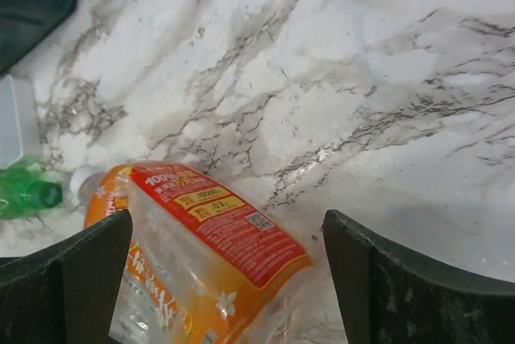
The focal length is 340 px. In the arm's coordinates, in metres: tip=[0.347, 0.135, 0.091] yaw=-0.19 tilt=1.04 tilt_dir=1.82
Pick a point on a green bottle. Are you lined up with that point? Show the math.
Green bottle: at (11, 193)
Spot straight below the gripper: (304, 207)
Offset right in the picture ≈ -0.323 m
Offset up in the picture ≈ 0.009 m
Picture right, in the arm's axes = (cos(yaw), sin(yaw)) = (cos(-0.19), sin(-0.19)) = (0.982, -0.189)
Picture up, in the arm's axes = (-sin(yaw), cos(yaw)) = (0.189, 0.982)
Move = offset right × picture right + offset up × picture up = -0.323 × (0.982, -0.189) + 0.009 × (0.189, 0.982) = (-0.315, 0.070) m
New position = tip + move = (0.347, 0.135) + (-0.315, 0.070) = (0.032, 0.205) m
Length of the move = √((-0.315)² + 0.070²) = 0.323 m
Lined up (within 0.02 m)? 0.323 ≥ 0.02, so no
